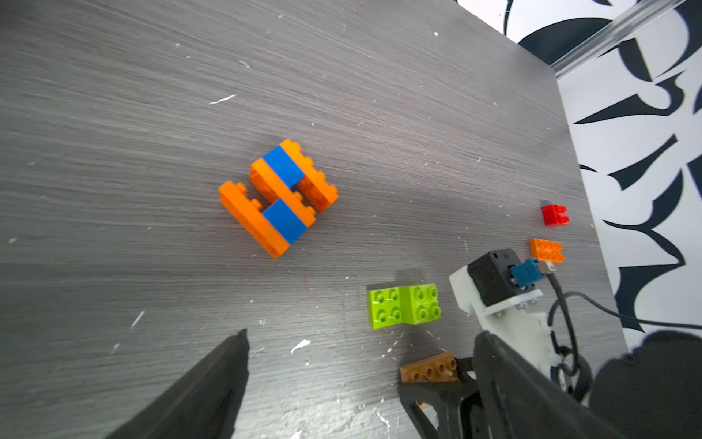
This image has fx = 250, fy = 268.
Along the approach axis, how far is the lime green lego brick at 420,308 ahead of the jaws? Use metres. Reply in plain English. Ignoring sideways offset, the lime green lego brick at 420,308 is ahead of the fingertips along the gripper's axis by 0.103 metres.
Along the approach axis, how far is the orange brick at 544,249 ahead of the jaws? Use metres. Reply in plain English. Ignoring sideways offset, the orange brick at 544,249 is ahead of the fingertips along the gripper's axis by 0.252 metres.
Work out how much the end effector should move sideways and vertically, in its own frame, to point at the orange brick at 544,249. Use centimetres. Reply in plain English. The in-plane displacement from the gripper axis to the orange brick at 544,249 amounts to 29.3 centimetres to the right and 13.2 centimetres down.
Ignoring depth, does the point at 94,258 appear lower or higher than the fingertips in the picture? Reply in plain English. The point at 94,258 is higher in the picture.
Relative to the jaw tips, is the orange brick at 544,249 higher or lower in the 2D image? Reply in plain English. The orange brick at 544,249 is higher in the 2D image.
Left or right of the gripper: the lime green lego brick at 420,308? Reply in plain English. For alignment with the lime green lego brick at 420,308, the direction of travel is right.
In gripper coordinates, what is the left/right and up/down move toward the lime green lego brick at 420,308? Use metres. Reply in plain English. Aligning the claw with the lime green lego brick at 420,308 in the end effector's frame takes 0.060 metres to the right and 0.089 metres down.
